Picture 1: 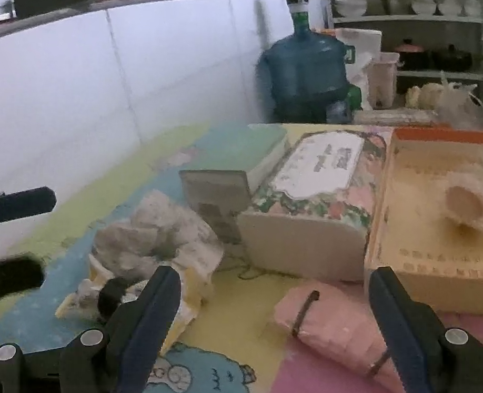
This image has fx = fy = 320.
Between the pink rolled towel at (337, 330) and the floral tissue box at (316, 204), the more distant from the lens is the floral tissue box.
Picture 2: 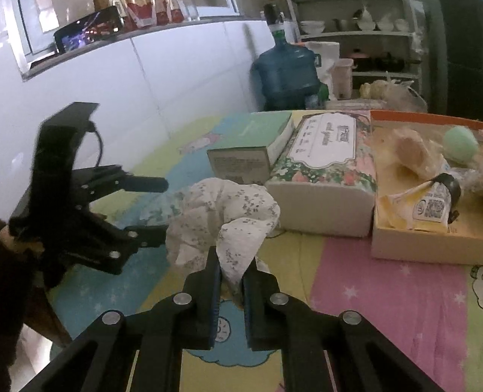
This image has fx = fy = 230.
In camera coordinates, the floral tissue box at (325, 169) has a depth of 6 inches.
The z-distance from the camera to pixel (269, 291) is 3 inches.
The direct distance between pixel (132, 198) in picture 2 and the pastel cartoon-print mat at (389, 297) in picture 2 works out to 14 inches.
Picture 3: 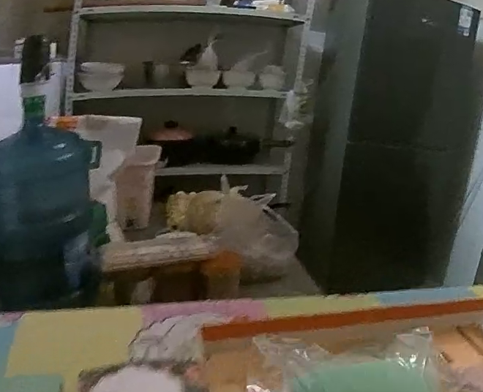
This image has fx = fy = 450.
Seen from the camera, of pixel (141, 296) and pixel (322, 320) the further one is pixel (141, 296).
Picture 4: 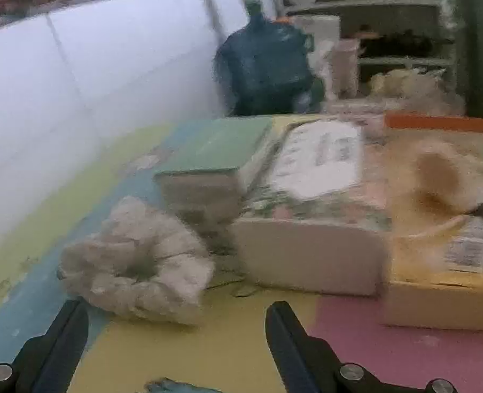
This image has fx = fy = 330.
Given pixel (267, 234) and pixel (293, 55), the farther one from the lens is pixel (293, 55).
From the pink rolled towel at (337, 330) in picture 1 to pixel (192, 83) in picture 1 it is 26 inches.
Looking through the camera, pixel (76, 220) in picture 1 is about 15 inches away.
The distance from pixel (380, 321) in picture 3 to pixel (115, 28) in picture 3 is 79 inches.
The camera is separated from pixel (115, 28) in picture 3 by 79 inches.
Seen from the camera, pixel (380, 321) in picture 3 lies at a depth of 15 inches.
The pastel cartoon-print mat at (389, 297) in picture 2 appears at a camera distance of 5 inches.
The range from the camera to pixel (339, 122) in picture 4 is 10 inches.
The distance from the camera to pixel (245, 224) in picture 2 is 5 inches.
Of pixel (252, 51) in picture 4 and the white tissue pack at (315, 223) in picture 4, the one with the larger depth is pixel (252, 51) in picture 4.
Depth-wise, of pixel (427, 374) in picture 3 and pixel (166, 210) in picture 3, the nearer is pixel (427, 374) in picture 3.
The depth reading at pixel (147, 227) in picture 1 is 9 inches.
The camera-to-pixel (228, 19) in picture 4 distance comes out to 41 inches.
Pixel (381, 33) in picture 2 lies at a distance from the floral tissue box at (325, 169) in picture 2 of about 73 inches.
